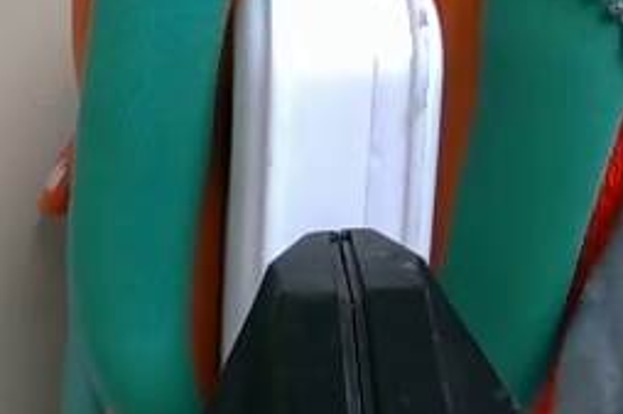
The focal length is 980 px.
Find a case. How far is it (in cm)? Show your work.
Pixel: (332, 140)
Edges: (231, 154), (437, 163)
Span in the image = sqrt((437 - 231)**2 + (163 - 154)**2) = 206 px
Physical span ~ 3.1 cm
Depth = focal length * physical span / span in the image = 980 * 3.1 / 206 = 14.7 cm
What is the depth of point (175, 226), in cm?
15.1
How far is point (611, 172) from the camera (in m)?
0.15
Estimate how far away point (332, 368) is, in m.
0.09
